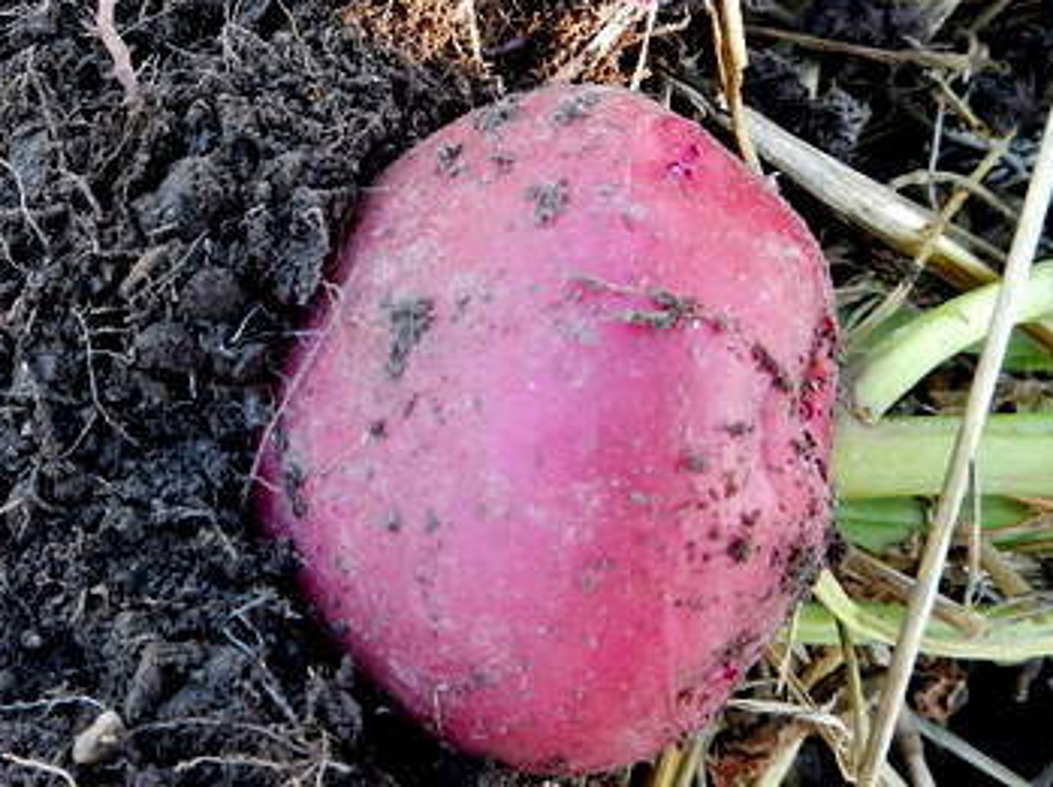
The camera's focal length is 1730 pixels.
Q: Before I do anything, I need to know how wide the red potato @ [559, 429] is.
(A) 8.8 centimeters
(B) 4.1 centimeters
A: A
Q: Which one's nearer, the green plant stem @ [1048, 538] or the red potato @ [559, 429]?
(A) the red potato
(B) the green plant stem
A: A
